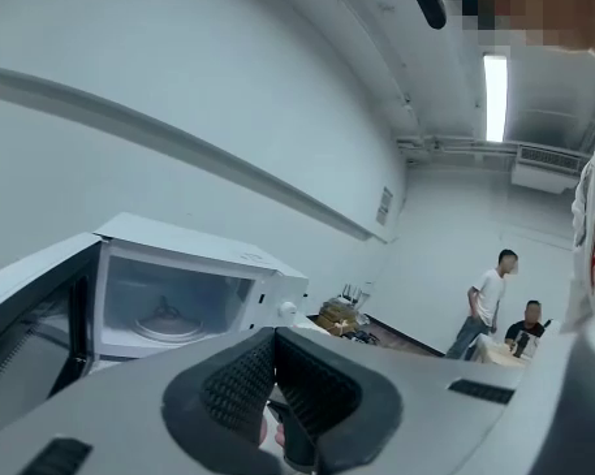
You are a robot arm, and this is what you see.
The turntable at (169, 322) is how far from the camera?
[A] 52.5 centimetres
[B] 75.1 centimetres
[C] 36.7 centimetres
[C]
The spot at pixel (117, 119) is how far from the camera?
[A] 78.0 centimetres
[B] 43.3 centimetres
[A]
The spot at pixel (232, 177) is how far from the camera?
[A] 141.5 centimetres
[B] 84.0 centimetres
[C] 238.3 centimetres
[A]
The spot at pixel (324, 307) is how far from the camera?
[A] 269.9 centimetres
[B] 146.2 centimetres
[A]
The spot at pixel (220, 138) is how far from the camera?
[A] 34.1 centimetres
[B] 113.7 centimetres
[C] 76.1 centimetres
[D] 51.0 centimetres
[B]
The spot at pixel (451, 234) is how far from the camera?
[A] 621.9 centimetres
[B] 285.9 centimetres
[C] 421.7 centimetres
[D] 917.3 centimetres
[B]
